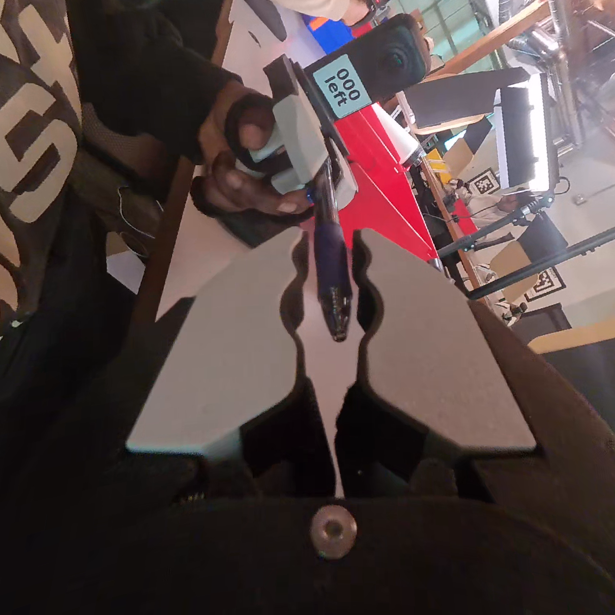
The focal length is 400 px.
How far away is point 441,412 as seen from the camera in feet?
0.232

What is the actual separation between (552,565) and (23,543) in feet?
0.219

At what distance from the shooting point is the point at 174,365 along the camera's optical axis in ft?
0.265

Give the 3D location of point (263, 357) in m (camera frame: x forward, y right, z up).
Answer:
(0.082, -0.008, -0.009)

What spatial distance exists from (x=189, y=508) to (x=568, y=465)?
0.056 meters

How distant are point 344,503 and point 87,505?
0.119ft

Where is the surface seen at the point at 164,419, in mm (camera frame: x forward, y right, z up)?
(72, -24, -18)

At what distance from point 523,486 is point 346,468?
0.322 m

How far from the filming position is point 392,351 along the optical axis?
8.2 cm

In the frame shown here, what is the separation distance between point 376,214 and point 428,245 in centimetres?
18.0

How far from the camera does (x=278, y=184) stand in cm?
23.7

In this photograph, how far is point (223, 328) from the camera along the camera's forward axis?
0.089 metres

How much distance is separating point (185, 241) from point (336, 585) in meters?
0.291

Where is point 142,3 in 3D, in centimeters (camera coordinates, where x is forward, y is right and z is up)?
(81.0, -36.1, 67.1)

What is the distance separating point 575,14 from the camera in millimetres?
4106

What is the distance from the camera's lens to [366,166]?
71.3cm

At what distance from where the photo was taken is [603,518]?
0.057 meters

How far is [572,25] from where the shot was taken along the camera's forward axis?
4.142 meters
